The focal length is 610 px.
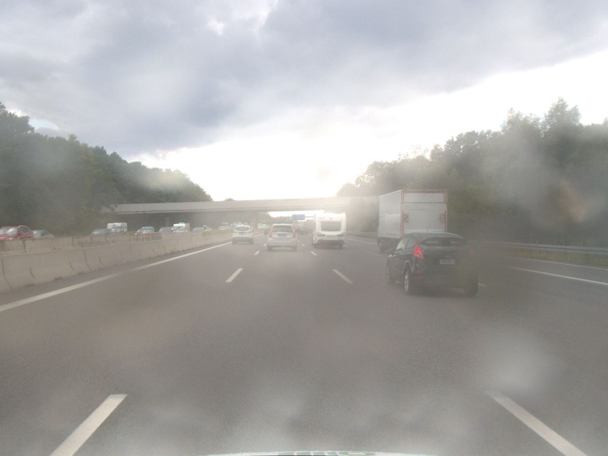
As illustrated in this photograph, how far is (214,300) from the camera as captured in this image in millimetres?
13499

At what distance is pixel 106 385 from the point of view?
606cm

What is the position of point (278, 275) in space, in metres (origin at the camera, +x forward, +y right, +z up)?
(20.46, -0.85, -1.51)

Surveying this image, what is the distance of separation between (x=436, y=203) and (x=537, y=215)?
8.80 metres

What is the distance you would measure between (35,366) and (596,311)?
1036 centimetres

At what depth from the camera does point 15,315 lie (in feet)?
35.7

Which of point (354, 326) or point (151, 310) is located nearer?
point (354, 326)

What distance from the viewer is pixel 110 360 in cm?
716

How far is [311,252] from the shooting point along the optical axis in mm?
41019

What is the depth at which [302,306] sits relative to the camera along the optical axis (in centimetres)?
1247

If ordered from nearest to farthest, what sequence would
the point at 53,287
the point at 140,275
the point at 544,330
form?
the point at 544,330, the point at 53,287, the point at 140,275

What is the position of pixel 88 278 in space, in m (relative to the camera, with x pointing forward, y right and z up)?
(18.42, -6.51, -1.44)

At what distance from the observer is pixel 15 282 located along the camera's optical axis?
47.1 feet

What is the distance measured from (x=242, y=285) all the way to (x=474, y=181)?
18.5 meters

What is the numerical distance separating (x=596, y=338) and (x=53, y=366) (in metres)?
7.51

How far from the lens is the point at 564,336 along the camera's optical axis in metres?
9.26

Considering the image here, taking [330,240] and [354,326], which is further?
[330,240]

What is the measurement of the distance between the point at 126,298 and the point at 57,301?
145 centimetres

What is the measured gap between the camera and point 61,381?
625 cm

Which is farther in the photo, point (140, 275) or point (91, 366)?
point (140, 275)

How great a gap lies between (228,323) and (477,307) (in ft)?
18.5

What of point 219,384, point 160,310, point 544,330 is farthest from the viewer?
point 160,310

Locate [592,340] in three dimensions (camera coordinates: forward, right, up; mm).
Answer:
(8981, 4187, -1557)
